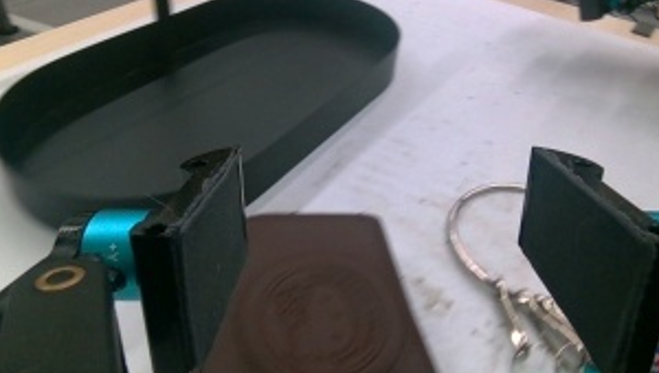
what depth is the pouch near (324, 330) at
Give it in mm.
173 mm
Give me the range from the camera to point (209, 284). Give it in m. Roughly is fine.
0.09 m
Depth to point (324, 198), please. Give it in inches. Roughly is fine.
10 in
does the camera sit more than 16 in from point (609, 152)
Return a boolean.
false
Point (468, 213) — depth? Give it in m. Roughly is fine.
0.26 m
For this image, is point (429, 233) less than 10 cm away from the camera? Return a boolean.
false
